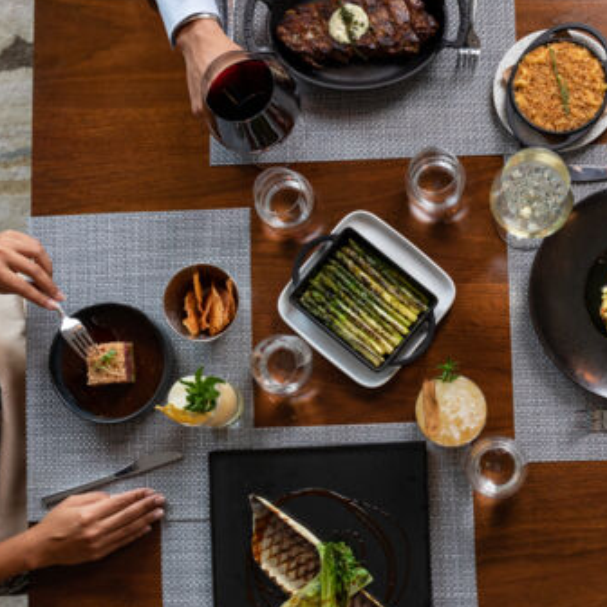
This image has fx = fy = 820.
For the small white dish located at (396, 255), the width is 19.4 cm.
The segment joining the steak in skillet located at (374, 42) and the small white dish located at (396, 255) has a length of 29.3 cm.
